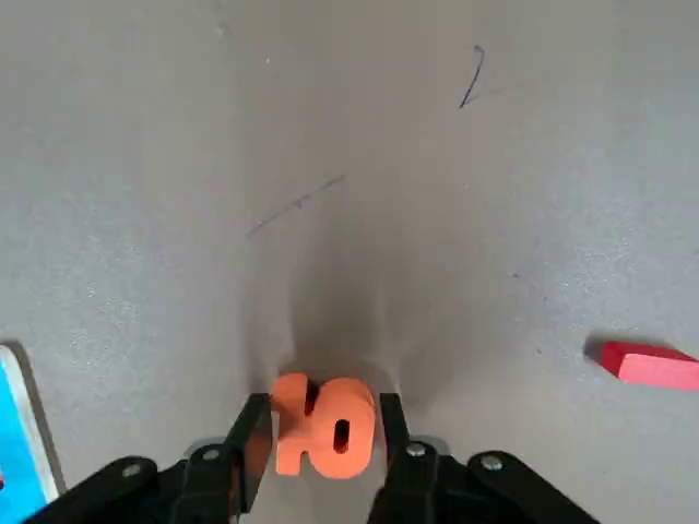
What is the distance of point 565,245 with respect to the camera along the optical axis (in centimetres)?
15.6

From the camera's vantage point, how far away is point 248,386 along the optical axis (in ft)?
0.544

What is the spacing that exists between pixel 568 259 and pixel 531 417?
0.066 m

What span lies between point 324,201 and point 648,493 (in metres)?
0.182

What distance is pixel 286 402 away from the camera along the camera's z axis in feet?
0.510

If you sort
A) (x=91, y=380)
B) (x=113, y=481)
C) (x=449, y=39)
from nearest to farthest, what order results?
(x=113, y=481) → (x=449, y=39) → (x=91, y=380)

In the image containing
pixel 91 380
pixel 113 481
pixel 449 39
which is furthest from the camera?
pixel 91 380

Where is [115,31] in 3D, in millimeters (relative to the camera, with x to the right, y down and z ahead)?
(-78, -77, 139)

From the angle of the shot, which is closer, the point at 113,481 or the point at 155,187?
the point at 113,481

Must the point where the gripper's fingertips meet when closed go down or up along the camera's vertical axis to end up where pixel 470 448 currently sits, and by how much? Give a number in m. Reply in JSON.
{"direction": "down", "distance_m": 0.021}

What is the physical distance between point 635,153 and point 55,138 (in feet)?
0.671

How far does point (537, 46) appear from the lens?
14.2 cm

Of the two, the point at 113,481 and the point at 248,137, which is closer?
the point at 113,481

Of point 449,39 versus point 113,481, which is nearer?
point 113,481

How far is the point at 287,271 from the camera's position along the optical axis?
15.7 centimetres

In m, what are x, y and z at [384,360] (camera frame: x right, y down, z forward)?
(0.013, 0.038, 0.164)

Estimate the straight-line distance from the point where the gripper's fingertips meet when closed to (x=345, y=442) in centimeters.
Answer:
1.7

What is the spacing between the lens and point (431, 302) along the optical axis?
160mm

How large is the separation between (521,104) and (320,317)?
105 millimetres

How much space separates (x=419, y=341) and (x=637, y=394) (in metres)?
0.092

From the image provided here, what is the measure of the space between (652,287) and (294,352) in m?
0.139

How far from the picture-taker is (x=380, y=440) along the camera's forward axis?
172mm

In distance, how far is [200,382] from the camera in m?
0.165

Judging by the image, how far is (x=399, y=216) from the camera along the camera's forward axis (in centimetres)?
15.3

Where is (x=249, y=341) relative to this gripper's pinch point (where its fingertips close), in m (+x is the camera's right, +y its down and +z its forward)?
(-0.030, -0.025, 0.006)

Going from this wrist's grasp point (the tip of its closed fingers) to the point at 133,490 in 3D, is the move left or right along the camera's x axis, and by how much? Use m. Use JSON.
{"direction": "left", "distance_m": 0.041}

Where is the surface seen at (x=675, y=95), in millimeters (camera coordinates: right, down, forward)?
(113, -59, 146)
